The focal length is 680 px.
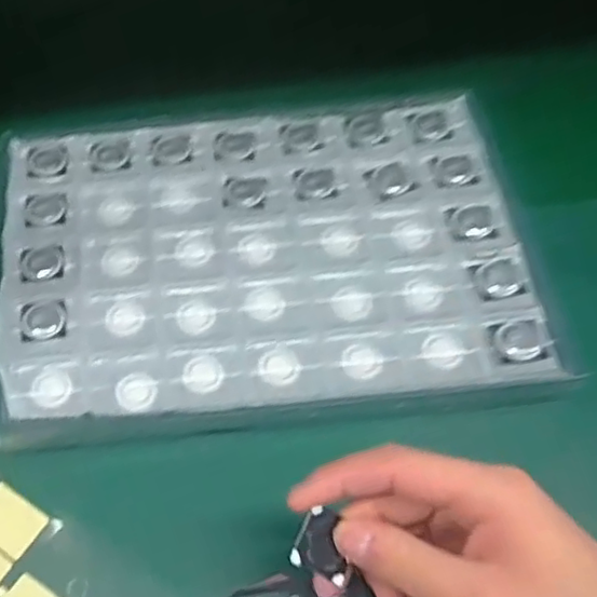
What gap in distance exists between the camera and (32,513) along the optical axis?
321mm

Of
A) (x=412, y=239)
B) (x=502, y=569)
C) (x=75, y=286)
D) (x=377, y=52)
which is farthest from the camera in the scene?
(x=377, y=52)

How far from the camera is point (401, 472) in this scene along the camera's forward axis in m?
0.259

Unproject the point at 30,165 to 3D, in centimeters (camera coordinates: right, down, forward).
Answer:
(-17.7, -8.6, 44.3)

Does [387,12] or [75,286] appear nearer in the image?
[75,286]

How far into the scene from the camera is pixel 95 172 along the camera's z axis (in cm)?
44.7

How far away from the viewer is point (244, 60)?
1.127m

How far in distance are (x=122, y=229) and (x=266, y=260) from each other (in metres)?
0.090

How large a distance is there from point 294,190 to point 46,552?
267 millimetres

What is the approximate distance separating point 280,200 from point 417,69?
2.337 ft

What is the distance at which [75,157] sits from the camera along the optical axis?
0.455 m

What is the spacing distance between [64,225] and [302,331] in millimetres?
162

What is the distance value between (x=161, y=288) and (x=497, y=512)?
0.224 metres

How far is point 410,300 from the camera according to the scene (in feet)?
1.346

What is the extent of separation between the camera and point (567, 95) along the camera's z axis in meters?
0.955

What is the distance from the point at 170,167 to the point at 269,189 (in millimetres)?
67

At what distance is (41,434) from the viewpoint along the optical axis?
13.05 inches

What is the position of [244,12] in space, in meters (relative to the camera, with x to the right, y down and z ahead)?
(-0.091, -0.410, 1.098)

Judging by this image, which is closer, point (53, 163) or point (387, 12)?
point (53, 163)

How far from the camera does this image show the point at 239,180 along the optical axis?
452 millimetres

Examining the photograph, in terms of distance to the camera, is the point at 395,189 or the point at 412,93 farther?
the point at 412,93

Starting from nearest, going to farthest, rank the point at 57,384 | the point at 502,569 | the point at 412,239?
the point at 502,569 < the point at 57,384 < the point at 412,239

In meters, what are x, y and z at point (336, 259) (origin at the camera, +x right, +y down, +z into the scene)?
(0.019, -0.020, 0.420)
